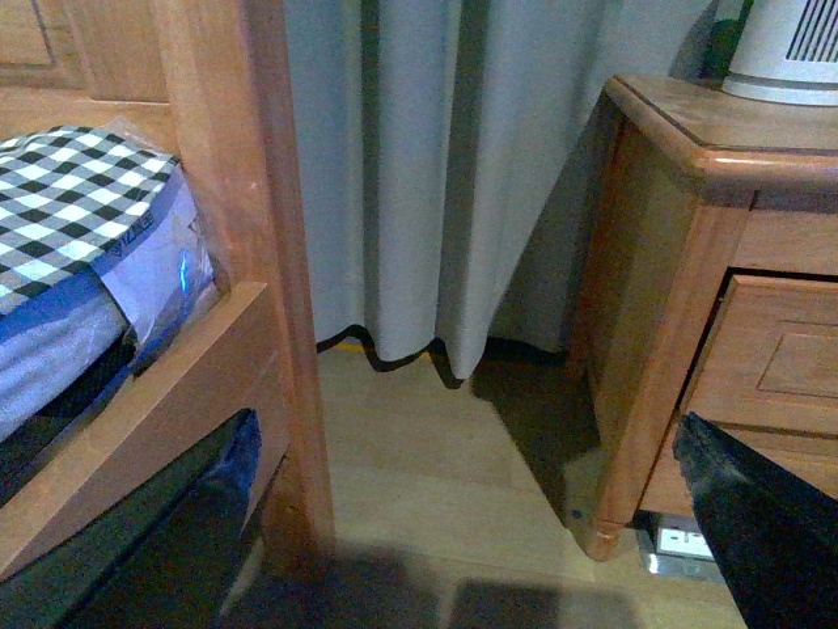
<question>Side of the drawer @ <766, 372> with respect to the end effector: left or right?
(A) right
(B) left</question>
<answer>(A)</answer>
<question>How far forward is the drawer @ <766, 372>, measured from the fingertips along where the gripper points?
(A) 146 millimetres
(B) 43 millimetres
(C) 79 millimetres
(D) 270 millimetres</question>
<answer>(D)</answer>
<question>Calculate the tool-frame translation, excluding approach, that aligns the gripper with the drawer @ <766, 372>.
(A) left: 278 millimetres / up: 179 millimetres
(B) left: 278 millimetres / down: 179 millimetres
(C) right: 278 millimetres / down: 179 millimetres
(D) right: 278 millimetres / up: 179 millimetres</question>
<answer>(C)</answer>
